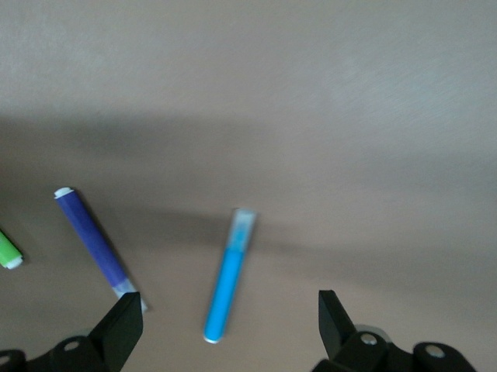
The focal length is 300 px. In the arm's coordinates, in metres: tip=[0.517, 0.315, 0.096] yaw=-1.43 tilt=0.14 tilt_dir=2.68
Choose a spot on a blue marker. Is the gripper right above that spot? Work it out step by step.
Blue marker: at (244, 217)
Where the gripper would land: (245, 231)
Gap right in the image ≈ -0.001 m
Gap up in the image ≈ 0.012 m
Image right, in the arm's axes = (cos(yaw), sin(yaw)) = (cos(-1.43), sin(-1.43)) = (0.140, -0.990)
Image up, in the arm's axes = (-sin(yaw), cos(yaw)) = (0.990, 0.140)
Move = gap right × image right + gap up × image up = -0.001 × (0.140, -0.990) + 0.012 × (0.990, 0.140) = (0.012, 0.003) m
Goal = tip + move = (0.517, 0.315) + (0.012, 0.003) = (0.529, 0.318) m
Distance to move = √(0.012² + 0.003²) = 0.012 m
Lined up (within 0.02 m)? 0.012 < 0.02, so yes
